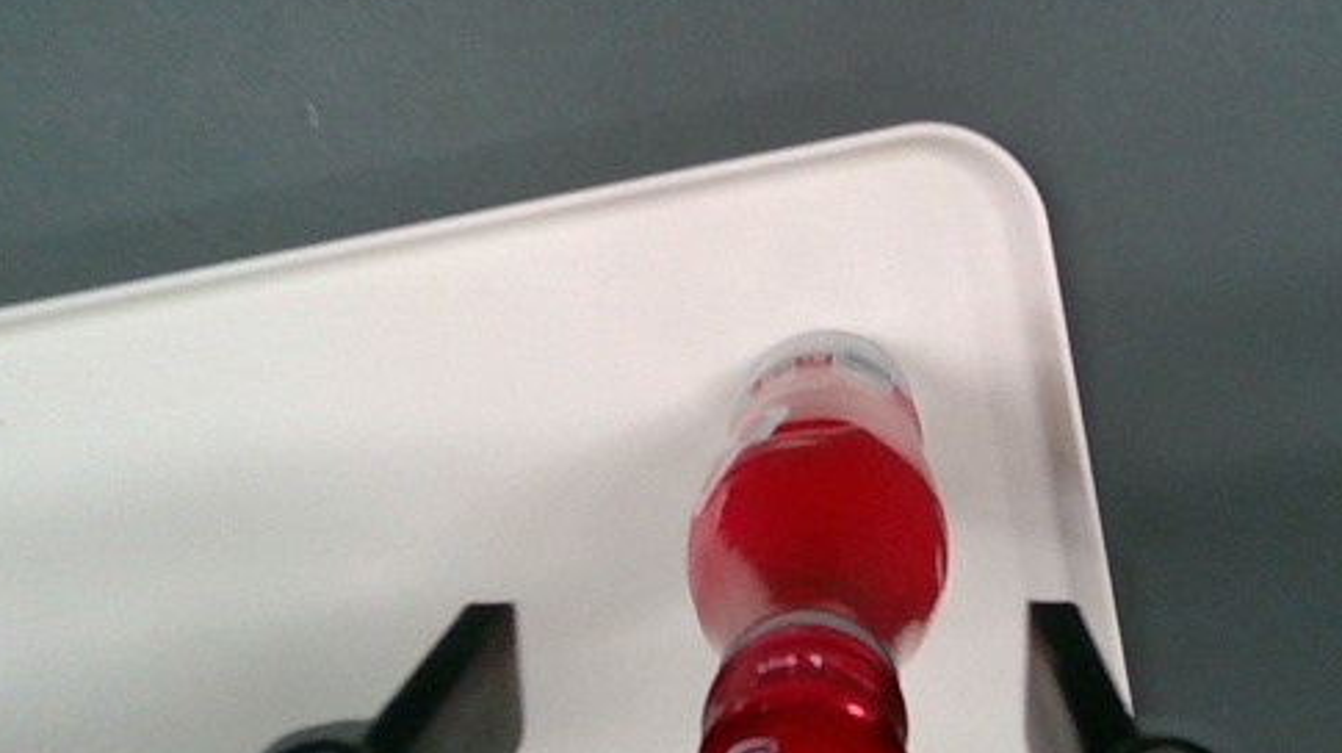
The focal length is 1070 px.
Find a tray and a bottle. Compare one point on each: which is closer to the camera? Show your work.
Tray: pixel (225, 485), depth ≈ 31.2 cm
Bottle: pixel (817, 527), depth ≈ 19.2 cm
Compare the depths: 19.2 < 31.2
Closer to the camera: bottle
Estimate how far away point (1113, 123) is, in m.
0.304
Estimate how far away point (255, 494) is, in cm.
31.2
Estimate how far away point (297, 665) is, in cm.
31.8
